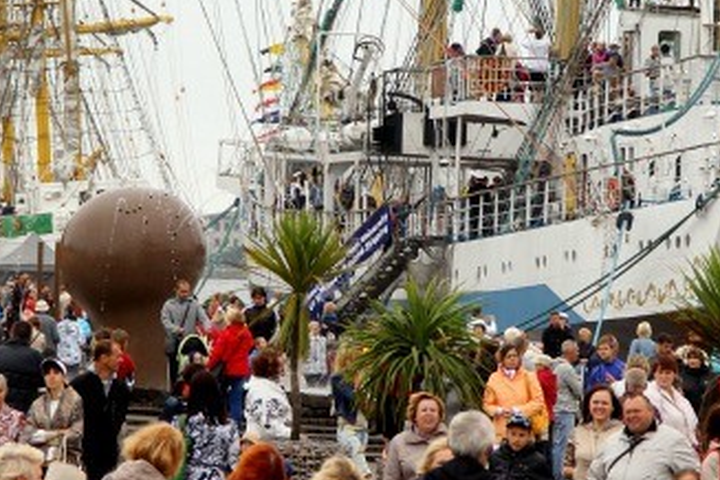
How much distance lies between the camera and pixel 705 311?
87.2 ft

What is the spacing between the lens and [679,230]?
4210cm

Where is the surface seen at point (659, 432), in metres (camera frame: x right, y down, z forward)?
(1.83, 1.18, 16.66)

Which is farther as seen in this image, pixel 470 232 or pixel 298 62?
pixel 298 62

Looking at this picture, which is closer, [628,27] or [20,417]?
[20,417]

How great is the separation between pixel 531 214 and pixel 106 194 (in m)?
25.5

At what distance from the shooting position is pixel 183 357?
24.5 m

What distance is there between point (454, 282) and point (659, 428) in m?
36.3

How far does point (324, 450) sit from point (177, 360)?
4.14m

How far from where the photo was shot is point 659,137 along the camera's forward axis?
4592 cm

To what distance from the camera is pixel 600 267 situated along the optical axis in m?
45.0

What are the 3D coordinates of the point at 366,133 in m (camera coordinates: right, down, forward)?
(0.14, -2.20, 56.23)

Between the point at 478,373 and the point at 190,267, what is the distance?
3.42 m

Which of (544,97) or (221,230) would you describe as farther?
(221,230)

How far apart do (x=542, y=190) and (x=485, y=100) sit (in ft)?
12.8

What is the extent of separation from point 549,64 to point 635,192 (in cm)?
1086

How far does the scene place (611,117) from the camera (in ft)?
161

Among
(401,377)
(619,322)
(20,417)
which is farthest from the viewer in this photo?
(619,322)

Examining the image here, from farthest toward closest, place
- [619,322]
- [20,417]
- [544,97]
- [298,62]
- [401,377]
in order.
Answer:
[298,62]
[544,97]
[619,322]
[401,377]
[20,417]

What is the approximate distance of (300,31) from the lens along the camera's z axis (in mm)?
63727

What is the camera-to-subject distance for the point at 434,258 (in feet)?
177

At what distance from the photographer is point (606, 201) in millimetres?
45733

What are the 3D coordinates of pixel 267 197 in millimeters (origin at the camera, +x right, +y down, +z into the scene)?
(-2119, -985, 62705)
